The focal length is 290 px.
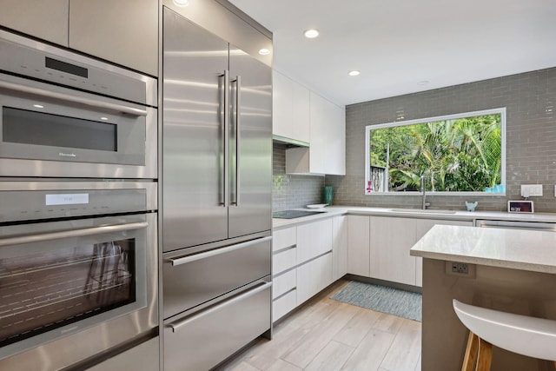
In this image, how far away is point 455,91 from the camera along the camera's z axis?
11.7ft

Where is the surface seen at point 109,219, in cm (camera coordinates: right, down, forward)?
(-77, 15, 132)

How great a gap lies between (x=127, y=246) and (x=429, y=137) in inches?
152

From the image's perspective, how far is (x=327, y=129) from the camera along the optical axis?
12.6 feet

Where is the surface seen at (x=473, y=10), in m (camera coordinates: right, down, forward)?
(1.37, -1.23, 2.03)

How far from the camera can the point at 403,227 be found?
331 centimetres

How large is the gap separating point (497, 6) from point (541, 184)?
6.91 feet

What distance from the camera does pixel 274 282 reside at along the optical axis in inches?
95.6

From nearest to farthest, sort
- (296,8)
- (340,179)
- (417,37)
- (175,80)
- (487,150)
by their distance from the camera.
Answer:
(175,80) → (296,8) → (417,37) → (487,150) → (340,179)

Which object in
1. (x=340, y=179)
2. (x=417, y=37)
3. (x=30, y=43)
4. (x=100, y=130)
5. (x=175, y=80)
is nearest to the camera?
(x=30, y=43)

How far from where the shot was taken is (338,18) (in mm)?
2121

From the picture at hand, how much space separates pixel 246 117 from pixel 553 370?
7.11 feet

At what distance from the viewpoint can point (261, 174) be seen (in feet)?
7.24

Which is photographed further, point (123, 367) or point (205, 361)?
point (205, 361)

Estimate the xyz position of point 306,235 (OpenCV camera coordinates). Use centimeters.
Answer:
(28, 50, 285)

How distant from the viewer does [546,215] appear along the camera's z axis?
114 inches

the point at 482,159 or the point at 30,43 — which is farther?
the point at 482,159

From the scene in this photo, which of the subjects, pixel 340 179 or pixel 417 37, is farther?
pixel 340 179

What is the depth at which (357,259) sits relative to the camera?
3.62m

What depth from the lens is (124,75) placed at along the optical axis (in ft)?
4.49

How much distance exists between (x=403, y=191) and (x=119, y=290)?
144 inches

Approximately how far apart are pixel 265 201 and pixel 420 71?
2269 mm

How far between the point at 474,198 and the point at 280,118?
2.54 metres
